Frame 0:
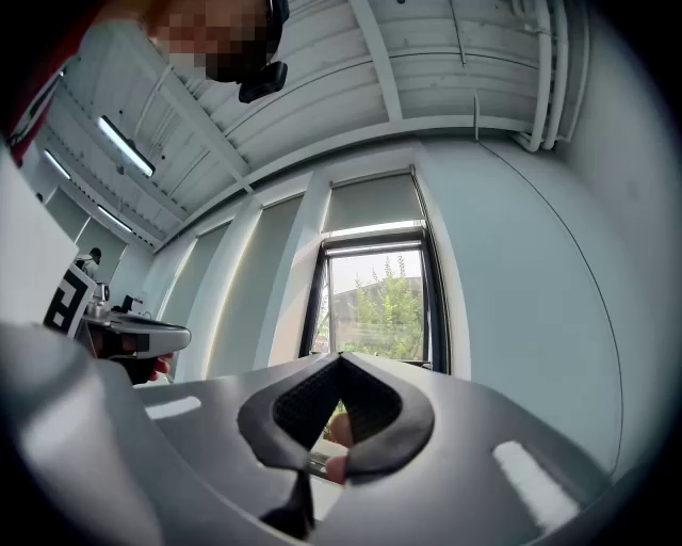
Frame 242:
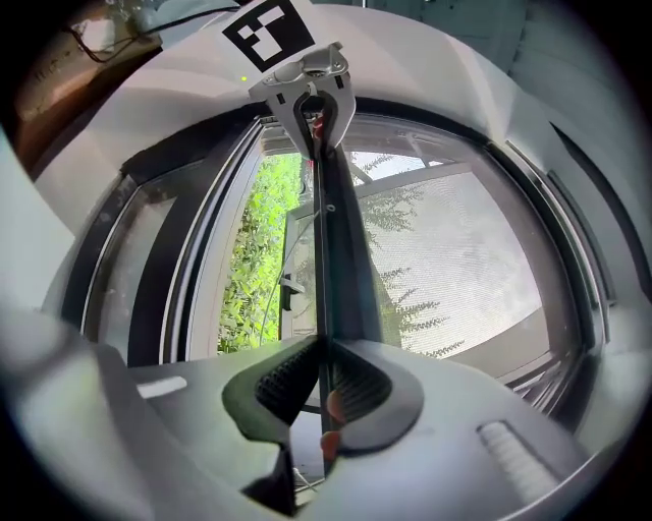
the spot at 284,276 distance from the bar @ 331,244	39.9 cm.
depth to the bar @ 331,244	12.7 cm.
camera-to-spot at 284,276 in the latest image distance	49.6 cm.
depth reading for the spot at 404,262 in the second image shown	39.9 cm.
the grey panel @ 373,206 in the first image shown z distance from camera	113.2 cm.
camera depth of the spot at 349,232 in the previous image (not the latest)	112.7 cm.
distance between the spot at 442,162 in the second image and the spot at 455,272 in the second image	39.2 cm.
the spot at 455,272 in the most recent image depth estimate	33.6 cm.
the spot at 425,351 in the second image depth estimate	27.7 cm.
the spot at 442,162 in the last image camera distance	41.2 cm.
